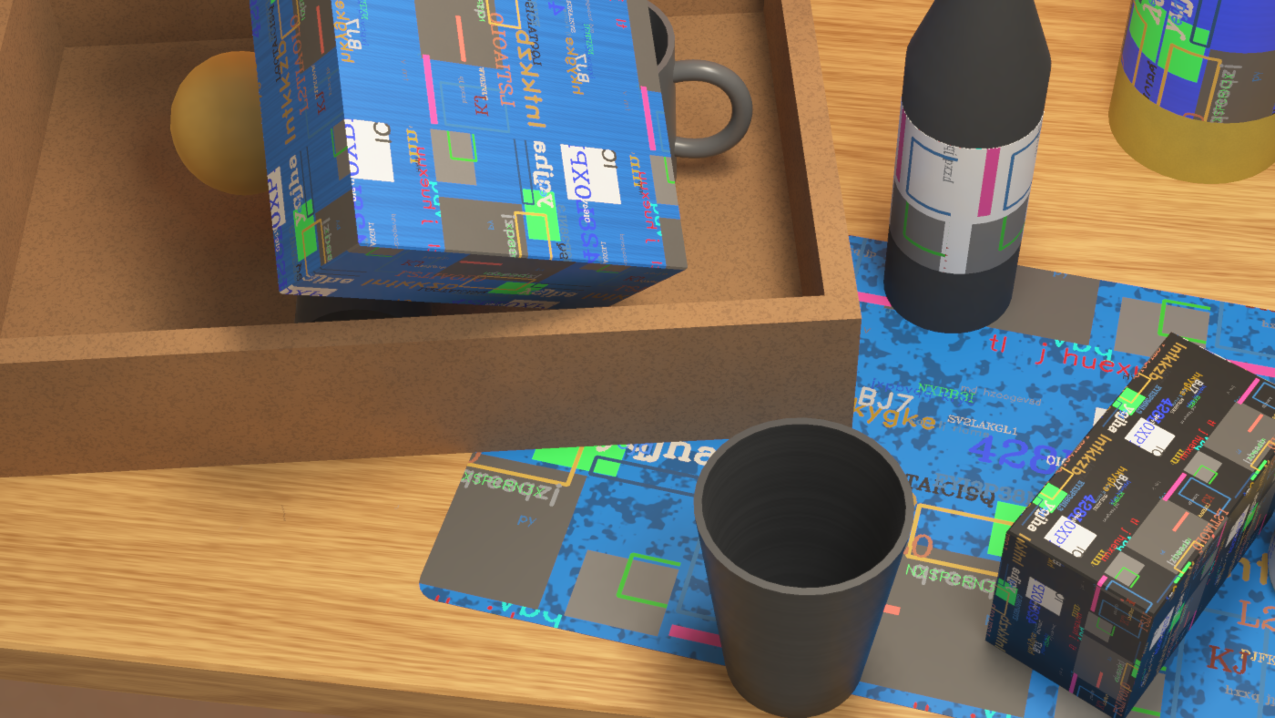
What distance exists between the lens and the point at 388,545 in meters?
0.834

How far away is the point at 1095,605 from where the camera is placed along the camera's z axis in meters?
0.730

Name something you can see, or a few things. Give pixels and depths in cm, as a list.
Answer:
- cup (800, 536): 77.9 cm

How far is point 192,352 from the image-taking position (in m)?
0.808

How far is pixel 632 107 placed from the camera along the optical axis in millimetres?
823

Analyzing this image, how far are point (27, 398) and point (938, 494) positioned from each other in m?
0.386

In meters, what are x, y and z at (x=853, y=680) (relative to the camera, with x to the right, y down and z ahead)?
(0.084, 0.125, 0.766)

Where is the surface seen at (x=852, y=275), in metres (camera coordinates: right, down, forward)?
(0.090, -0.035, 0.826)

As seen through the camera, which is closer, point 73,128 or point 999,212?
point 999,212

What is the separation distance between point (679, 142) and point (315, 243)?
255 mm

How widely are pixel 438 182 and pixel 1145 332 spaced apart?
346 mm

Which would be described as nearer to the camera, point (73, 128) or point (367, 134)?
point (367, 134)

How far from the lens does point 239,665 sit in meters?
0.797

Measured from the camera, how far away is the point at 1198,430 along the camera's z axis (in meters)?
0.765

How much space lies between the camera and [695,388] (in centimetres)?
83.9

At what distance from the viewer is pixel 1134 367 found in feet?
2.908

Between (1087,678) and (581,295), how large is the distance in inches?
10.18

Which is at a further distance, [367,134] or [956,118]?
[956,118]
